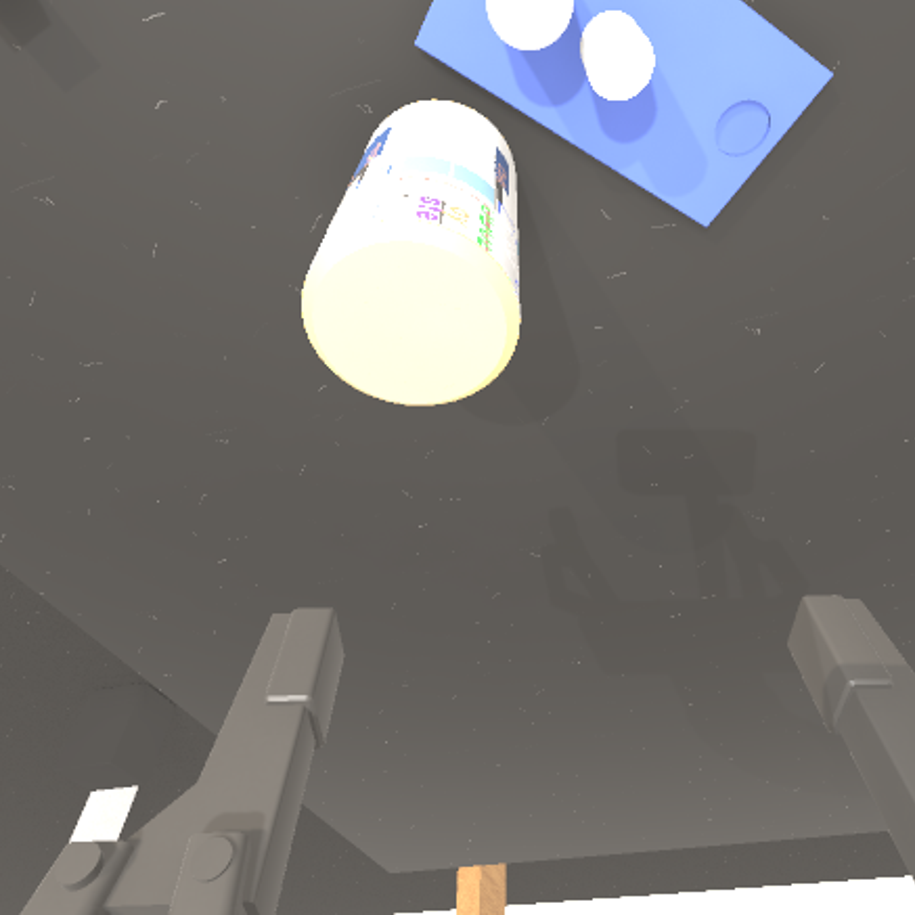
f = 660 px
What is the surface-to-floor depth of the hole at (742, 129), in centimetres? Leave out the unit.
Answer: 0.3
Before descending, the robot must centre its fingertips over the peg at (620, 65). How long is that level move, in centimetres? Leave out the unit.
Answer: 5.4
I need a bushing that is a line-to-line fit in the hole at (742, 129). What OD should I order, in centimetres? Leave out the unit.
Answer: 2.2
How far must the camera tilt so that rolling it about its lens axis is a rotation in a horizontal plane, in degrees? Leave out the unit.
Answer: 45
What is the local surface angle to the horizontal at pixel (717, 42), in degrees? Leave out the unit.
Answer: 0
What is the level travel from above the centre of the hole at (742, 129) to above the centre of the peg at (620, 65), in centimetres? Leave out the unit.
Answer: 6.5
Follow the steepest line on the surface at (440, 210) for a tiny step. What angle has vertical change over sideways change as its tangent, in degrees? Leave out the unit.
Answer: 90
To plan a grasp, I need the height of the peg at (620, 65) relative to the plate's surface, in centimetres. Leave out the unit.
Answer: 3.0
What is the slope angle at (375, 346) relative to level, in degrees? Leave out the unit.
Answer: 0
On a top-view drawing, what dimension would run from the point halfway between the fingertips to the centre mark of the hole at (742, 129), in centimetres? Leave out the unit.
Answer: 8.7
